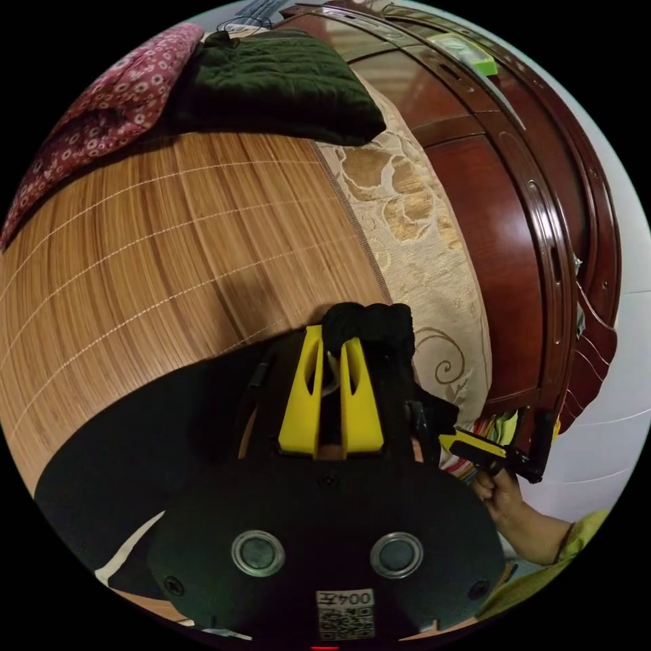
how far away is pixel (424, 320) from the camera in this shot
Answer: approximately 27.4 centimeters
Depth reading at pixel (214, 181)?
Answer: approximately 12.5 centimeters
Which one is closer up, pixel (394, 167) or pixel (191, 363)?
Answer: pixel (191, 363)
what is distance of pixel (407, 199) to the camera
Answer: approximately 24.9 centimeters
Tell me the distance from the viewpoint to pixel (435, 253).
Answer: approximately 26.2 centimeters
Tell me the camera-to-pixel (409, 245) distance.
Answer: approximately 25.5 centimeters
